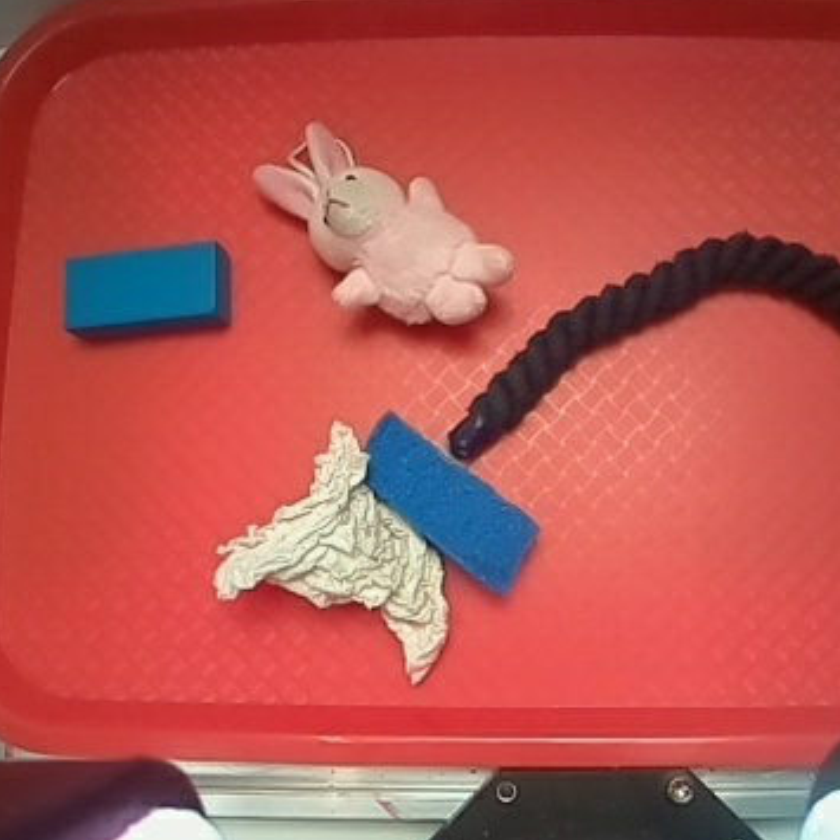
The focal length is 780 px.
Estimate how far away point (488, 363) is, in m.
0.30
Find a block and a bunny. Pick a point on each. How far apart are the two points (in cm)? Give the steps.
Block: pixel (147, 287), depth ≈ 29.9 cm
Bunny: pixel (384, 235), depth ≈ 27.7 cm
Offset in the image plane ≈ 9.6 cm
Depth offset = 29.9 − 27.7 = 2.2 cm
Distance = √(offset in the image plane² + depth offset²) = √(9.6² + 2.2²) = 9.8 cm
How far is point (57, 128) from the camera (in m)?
0.32
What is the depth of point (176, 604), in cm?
29.9
